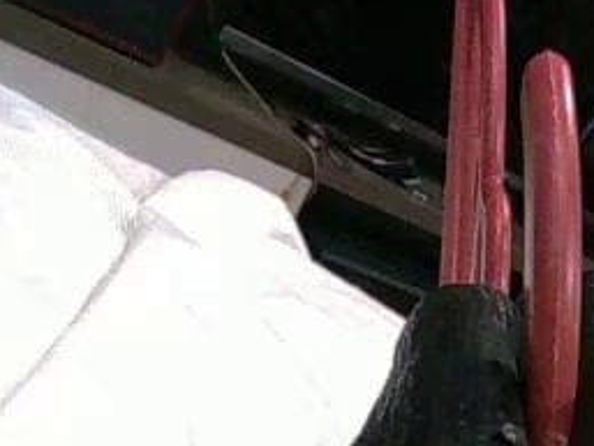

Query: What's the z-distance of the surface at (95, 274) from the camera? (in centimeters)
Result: approx. 40.8 centimetres
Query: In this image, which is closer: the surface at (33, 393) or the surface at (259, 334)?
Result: the surface at (33, 393)
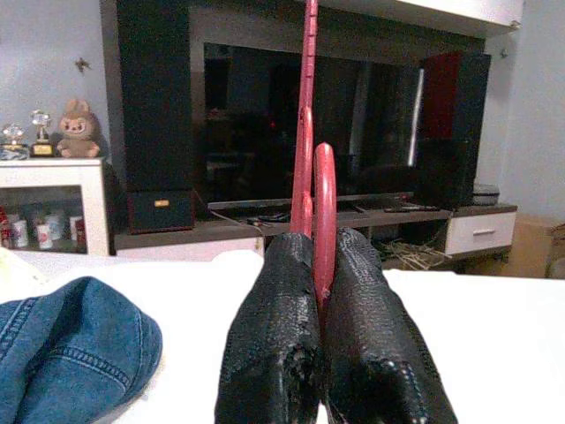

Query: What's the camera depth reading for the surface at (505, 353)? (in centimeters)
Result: approx. 36.4 centimetres
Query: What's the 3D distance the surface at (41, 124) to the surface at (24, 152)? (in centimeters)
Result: approx. 24.1 centimetres
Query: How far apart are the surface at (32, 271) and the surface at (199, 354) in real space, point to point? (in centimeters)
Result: approx. 40.7 centimetres
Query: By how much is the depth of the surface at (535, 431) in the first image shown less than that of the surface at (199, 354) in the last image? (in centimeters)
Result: 26.1 centimetres
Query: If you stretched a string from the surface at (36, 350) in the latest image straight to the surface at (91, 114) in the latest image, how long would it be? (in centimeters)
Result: approx. 137.7 centimetres
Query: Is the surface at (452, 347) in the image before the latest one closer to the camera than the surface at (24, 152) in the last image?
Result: yes
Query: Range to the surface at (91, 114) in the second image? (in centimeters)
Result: approx. 139.3 centimetres
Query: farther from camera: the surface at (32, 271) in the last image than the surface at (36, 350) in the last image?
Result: yes
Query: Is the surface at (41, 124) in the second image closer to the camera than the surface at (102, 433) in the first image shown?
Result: no
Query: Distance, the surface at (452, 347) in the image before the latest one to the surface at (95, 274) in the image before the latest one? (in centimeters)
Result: approx. 34.9 centimetres
